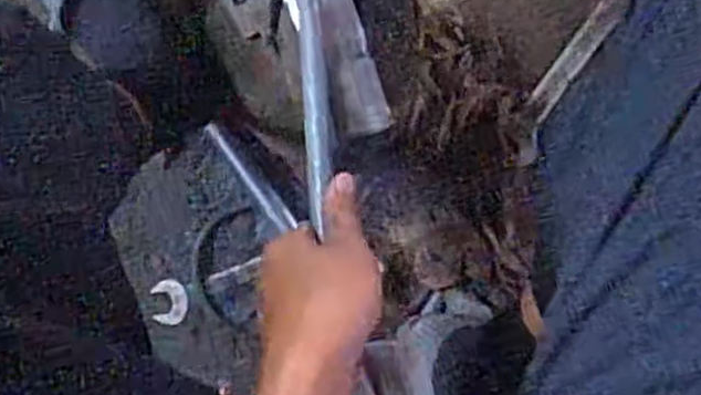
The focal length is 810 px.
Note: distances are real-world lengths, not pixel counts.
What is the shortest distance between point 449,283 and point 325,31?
1.337ft

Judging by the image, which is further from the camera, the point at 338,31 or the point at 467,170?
the point at 467,170

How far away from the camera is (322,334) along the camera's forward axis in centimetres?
40.4

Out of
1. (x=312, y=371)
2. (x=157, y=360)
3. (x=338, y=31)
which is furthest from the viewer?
(x=157, y=360)

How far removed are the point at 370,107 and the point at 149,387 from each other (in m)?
0.448

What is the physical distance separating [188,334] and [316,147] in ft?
1.401

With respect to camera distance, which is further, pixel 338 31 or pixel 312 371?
pixel 338 31

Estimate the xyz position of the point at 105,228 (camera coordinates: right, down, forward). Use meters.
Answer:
(-0.257, 0.032, 0.836)

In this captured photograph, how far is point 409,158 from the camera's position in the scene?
0.864m

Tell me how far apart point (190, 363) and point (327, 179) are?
0.433 metres

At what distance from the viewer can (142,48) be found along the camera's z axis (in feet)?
2.280

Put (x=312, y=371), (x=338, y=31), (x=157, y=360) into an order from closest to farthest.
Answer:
(x=312, y=371) → (x=338, y=31) → (x=157, y=360)

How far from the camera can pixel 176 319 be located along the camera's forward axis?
852 millimetres

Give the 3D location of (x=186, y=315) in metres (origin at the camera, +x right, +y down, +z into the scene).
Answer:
(-0.174, 0.123, 0.856)

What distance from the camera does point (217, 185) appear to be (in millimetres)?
869

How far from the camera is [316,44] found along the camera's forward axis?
50.8cm

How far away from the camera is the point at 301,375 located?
1.265 ft

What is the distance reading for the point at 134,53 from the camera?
2.274 ft

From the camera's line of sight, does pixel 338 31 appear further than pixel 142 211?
No

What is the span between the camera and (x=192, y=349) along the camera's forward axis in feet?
2.794

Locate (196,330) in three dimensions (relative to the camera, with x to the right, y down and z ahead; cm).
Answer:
(-16.3, 13.8, 85.6)

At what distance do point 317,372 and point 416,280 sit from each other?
18.86 inches

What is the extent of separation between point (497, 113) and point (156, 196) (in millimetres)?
374
